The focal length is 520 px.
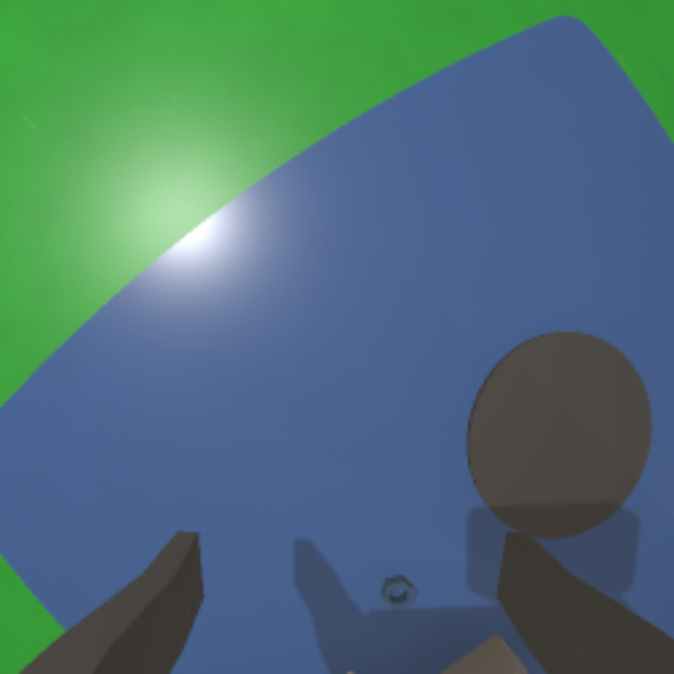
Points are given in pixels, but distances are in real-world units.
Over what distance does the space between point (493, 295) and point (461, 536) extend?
0.103m

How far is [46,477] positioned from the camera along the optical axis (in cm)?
19.9

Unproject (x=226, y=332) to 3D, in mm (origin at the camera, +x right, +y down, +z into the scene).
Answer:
(-44, -2, 202)

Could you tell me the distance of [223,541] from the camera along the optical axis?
7.95 inches

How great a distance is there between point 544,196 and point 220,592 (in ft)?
0.732

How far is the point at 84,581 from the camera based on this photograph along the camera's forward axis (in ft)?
0.655

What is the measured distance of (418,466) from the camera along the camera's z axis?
0.671 feet

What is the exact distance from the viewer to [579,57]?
20.7 centimetres

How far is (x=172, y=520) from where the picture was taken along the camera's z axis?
0.201 metres

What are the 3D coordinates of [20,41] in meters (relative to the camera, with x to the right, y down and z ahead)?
(-0.151, -0.159, 0.198)

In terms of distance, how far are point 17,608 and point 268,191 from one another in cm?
23.4

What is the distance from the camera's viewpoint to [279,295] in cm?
20.3

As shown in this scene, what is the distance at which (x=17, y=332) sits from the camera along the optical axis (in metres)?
0.199
